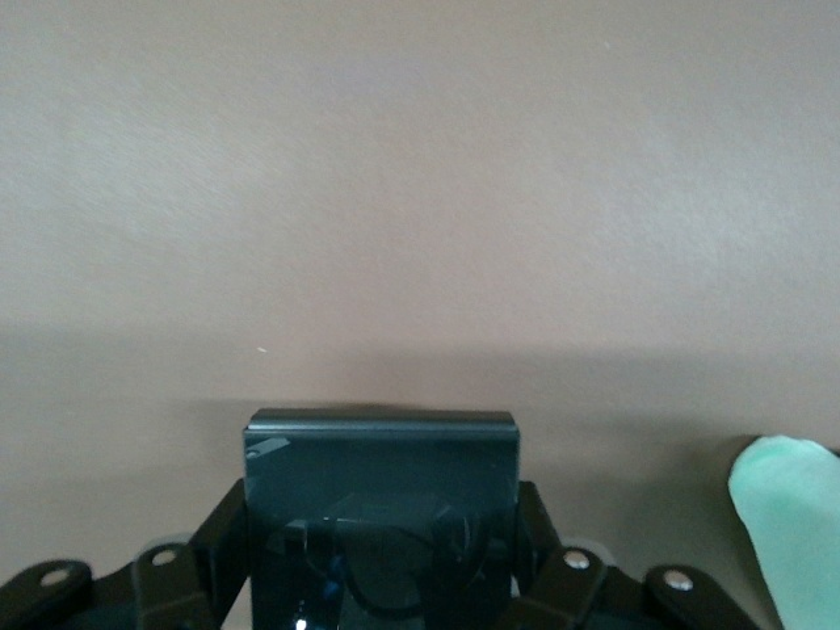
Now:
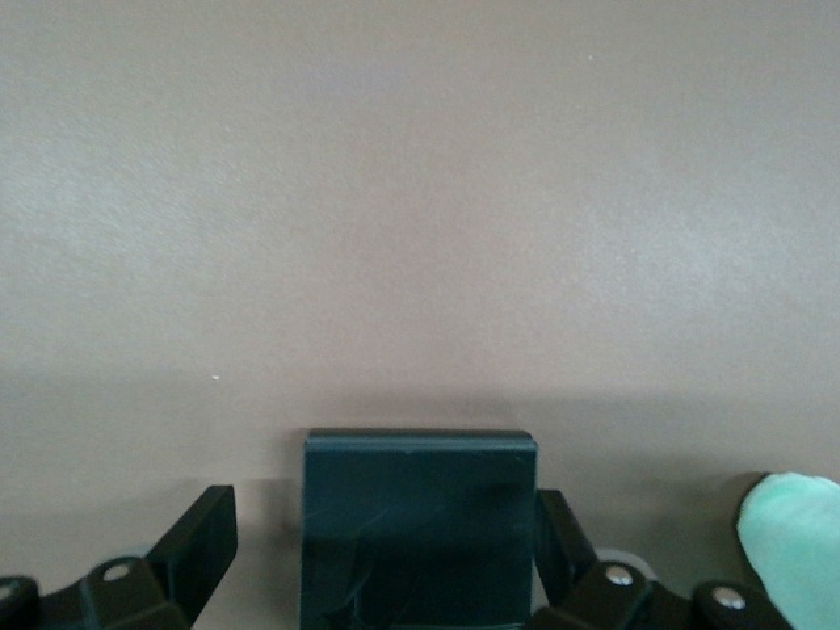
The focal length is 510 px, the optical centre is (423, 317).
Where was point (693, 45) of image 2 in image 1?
[708, 29]
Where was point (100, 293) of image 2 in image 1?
[158, 275]
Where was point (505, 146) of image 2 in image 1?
[523, 134]
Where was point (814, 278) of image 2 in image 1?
[815, 256]
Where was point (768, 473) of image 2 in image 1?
[759, 435]
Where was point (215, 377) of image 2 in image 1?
[261, 349]
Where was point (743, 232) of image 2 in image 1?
[748, 213]
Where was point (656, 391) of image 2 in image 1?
[660, 362]
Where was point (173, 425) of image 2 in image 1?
[226, 392]
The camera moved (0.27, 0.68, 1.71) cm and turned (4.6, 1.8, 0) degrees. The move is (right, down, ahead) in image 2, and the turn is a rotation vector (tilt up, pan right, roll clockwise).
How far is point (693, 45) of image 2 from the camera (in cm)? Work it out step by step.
Same point in image 1: (708, 29)
Lens distortion: small
Without the rotation = (708, 29) rotated by (-4.6, -1.8, 0) degrees = (677, 85)
Shift in y = 85 − 45 = 40 px
Pixels from centre = 85 − 317 = -232 px
Depth = (focal length × move down − pixels from centre × move ahead) / shift = (510 × 0.68 − (-232) × 1.71) / 40 = (346.8 − (-396.72)) / 40 = 743.52 / 40 = 18.6 cm
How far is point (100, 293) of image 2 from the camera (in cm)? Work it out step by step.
Same point in image 1: (158, 275)
Lens distortion: small
Without the rotation = (158, 275) rotated by (-4.6, -1.8, 0) degrees = (138, 316)
Shift in x = 138 − 100 = 38 px
Pixels from centre = 138 − 423 = -285 px
Depth = (focal length × move right − pixels from centre × move ahead) / shift = (510 × 0.27 − (-285) × 1.71) / 38 = (137.7 − (-487.35)) / 38 = 625.05 / 38 = 16.4 cm
